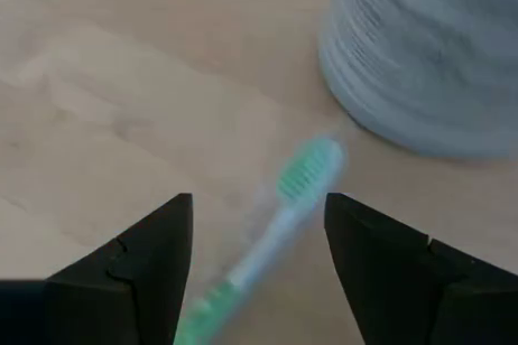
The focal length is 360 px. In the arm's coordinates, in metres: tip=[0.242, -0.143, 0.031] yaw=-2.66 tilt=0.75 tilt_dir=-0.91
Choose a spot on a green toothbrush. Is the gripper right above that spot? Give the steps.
Green toothbrush: at (295, 194)
Going straight down, the gripper lands at: (265, 229)
Offset right in the picture ≈ 0.012 m
Offset up in the picture ≈ 0.015 m
Picture right, in the arm's axes = (cos(yaw), sin(yaw)) = (cos(-2.66), sin(-2.66)) = (-0.886, -0.463)
Picture up, in the arm's axes = (-sin(yaw), cos(yaw)) = (0.463, -0.886)
Move = offset right · picture right + offset up · picture up = 0.012 · (-0.886, -0.463) + 0.015 · (0.463, -0.886) = (-0.004, -0.019) m
Goal = tip + move = (0.242, -0.143) + (-0.004, -0.019) = (0.238, -0.162) m
Distance to move = √((-0.004)² + (-0.019)²) = 0.019 m
Lined up (within 0.02 m)? 0.019 < 0.02, so yes
